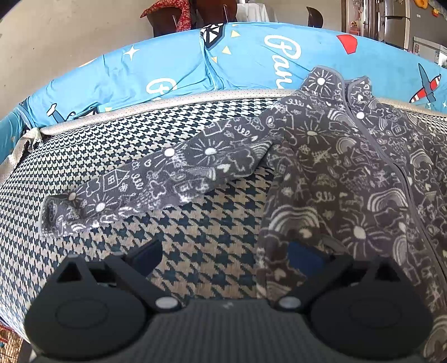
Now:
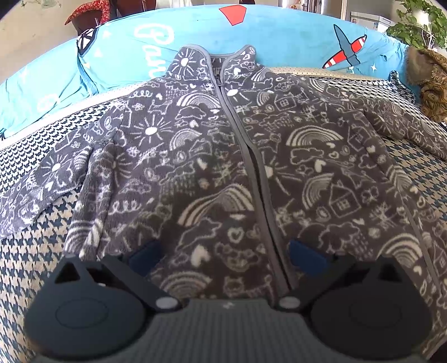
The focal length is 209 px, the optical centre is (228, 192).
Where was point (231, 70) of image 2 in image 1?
[356, 96]
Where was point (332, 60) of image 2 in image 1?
[416, 96]
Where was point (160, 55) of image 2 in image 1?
[288, 68]
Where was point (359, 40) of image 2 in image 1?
[436, 79]
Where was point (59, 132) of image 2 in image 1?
[187, 116]
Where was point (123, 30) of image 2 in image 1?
[253, 35]
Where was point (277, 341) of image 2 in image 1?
on the gripper
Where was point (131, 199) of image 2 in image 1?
[328, 191]
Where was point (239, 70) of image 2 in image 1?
[361, 97]
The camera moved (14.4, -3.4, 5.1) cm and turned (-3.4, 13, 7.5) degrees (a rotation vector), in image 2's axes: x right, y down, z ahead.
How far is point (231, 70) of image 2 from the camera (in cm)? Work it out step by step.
Match in image 1: (356, 96)
Lens distortion: too large to triangulate
Estimated depth ≈ 30.3 cm
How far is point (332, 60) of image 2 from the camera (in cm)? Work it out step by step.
Match in image 1: (416, 96)
Lens distortion: too large to triangulate
Estimated depth ≈ 39.8 cm
